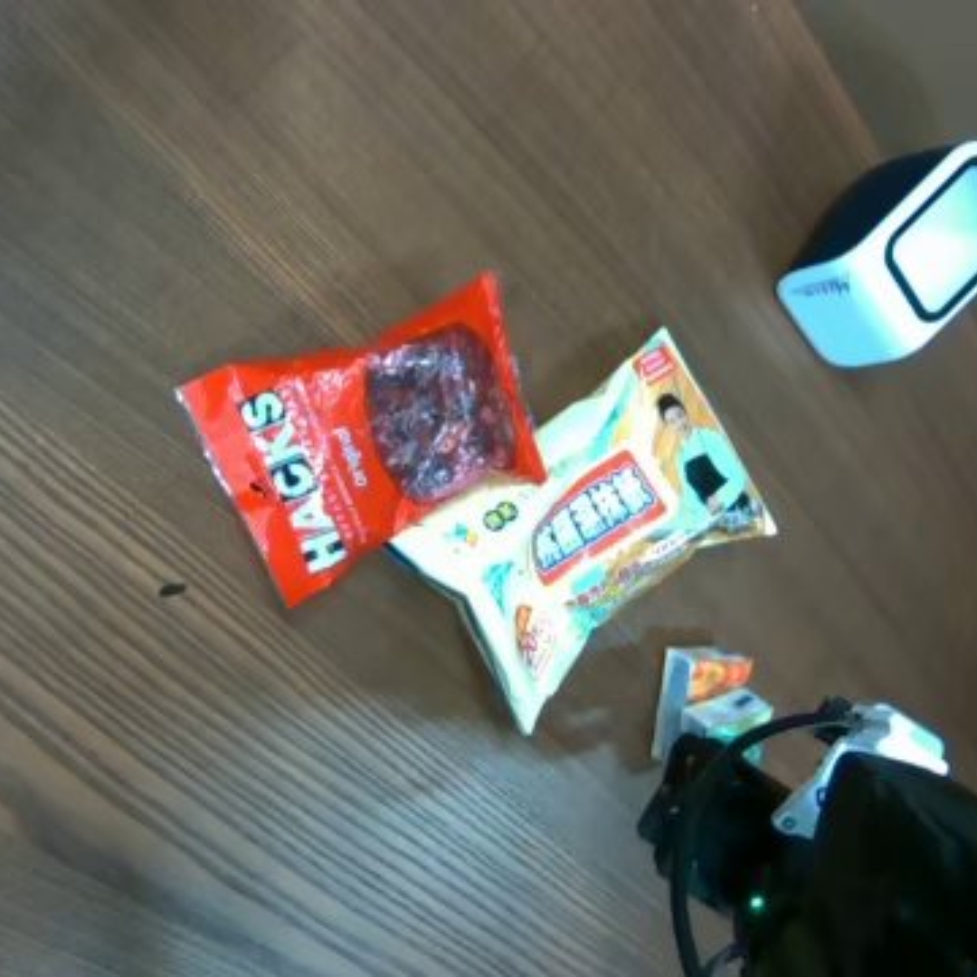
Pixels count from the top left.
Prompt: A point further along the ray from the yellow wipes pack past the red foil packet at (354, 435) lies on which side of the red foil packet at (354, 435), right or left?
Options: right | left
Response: left

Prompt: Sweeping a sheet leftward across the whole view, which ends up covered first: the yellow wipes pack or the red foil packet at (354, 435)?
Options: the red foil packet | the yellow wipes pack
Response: the yellow wipes pack

